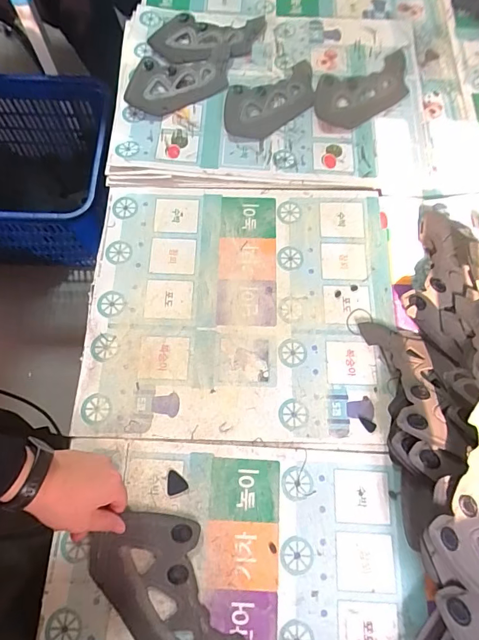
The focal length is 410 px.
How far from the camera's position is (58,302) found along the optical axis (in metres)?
1.429

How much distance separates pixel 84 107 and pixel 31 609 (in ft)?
4.618

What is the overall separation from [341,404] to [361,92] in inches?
23.18

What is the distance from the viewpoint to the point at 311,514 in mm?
507

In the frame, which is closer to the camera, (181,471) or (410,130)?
(181,471)

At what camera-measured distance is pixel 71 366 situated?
133.3 centimetres

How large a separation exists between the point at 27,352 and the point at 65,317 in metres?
0.178

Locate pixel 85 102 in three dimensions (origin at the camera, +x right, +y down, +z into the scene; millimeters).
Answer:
(-503, -713, 1346)

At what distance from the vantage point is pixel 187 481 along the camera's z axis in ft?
1.689

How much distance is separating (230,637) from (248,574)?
2.54 inches

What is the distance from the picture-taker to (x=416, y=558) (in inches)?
19.38

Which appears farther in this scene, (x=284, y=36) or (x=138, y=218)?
(x=284, y=36)

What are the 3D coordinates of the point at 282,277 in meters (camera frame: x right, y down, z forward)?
(0.065, -0.064, 0.619)

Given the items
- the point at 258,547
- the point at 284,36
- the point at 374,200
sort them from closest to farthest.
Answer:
the point at 258,547 → the point at 374,200 → the point at 284,36

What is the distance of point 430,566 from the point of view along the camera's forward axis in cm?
43.6

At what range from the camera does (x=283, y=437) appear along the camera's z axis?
0.537m

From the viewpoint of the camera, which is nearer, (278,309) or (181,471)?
(181,471)

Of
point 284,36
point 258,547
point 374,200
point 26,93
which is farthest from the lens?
point 26,93

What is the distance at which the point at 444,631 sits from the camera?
1.418ft

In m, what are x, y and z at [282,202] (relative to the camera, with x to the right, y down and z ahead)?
(0.069, -0.190, 0.664)

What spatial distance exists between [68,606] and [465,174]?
861 mm

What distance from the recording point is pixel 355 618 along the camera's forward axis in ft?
1.538

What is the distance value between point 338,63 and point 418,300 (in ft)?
1.724
